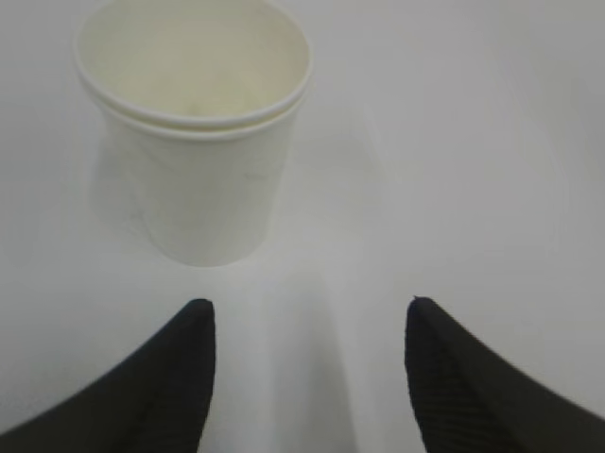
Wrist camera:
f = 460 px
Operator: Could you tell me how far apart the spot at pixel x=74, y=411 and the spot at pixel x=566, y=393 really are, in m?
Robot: They're about 0.176 meters apart.
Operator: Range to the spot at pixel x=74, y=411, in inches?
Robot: It's 2.8 inches away.
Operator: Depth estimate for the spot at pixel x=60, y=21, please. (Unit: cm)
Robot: Somewhere near 29.1 centimeters.
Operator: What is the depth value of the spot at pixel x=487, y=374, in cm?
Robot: Its depth is about 8.2 centimeters.
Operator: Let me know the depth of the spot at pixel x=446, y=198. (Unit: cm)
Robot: Looks like 23.6 centimeters.
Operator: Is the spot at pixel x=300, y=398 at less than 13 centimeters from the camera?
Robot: no
